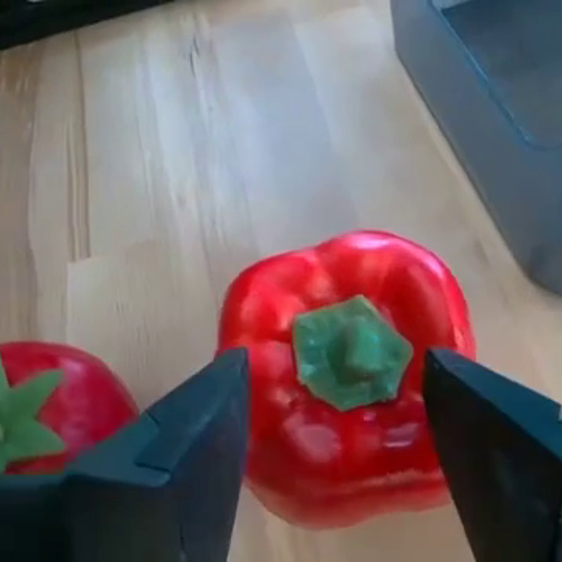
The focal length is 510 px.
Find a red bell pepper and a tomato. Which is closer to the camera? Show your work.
Red bell pepper: at (347, 375), depth ≈ 11.2 cm
Tomato: at (0, 409), depth ≈ 13.8 cm
Compare the depths: 11.2 < 13.8
Closer: red bell pepper
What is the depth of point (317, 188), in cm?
23.1
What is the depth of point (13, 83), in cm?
29.9
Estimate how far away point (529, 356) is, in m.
0.184
